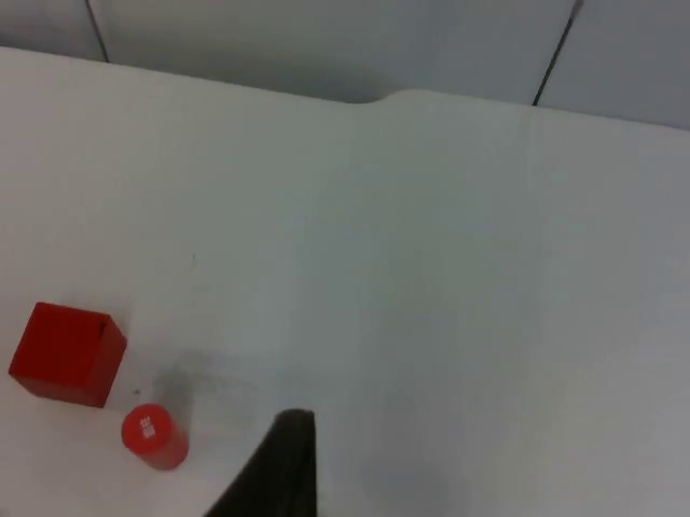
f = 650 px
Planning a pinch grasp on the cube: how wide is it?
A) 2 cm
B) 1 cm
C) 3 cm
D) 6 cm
D
